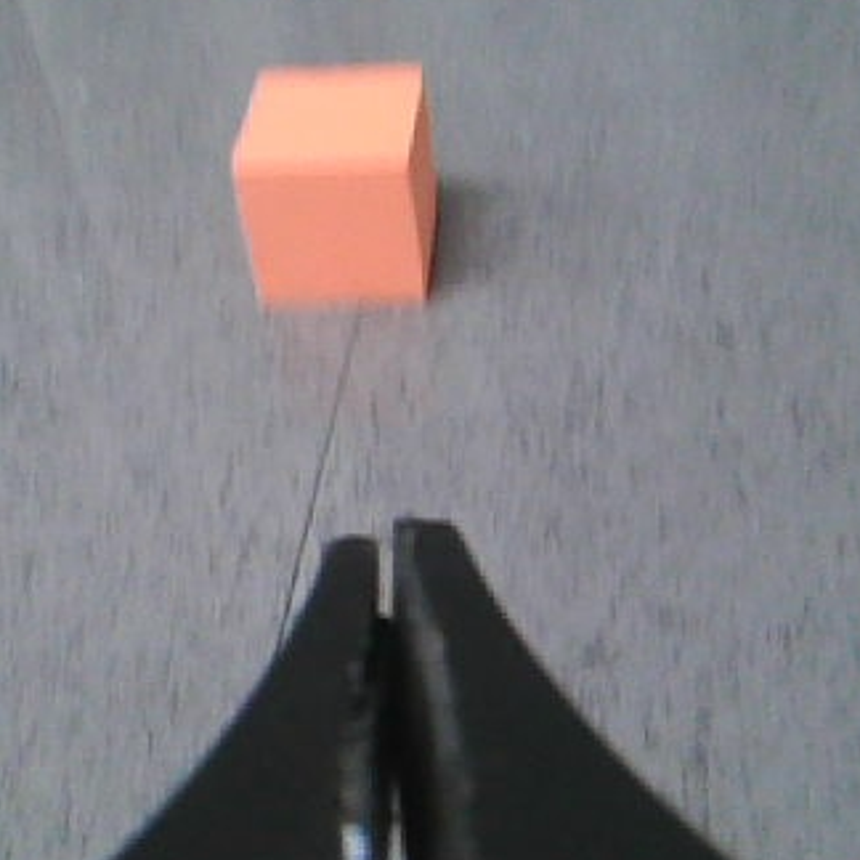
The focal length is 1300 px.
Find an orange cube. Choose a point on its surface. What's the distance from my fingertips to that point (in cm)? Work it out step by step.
Where the fingertips would meet: pixel (404, 627), depth ~ 11.7 cm
Orange cube: pixel (335, 179), depth ~ 42.7 cm
Ahead = object depth - fingertip depth = 42.7 - 11.7 = 31.0 cm
Right of the fingertips ~ -1.5 cm
Down from the fingertips ~ -6.1 cm
Straight-line distance = sqrt(ahead**2 + right**2 + down**2) = sqrt(31.0**2 + (-1.5)**2 + (-6.1)**2) = 31.6 cm
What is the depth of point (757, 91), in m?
0.540
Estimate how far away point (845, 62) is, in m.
0.550
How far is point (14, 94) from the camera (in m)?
0.605
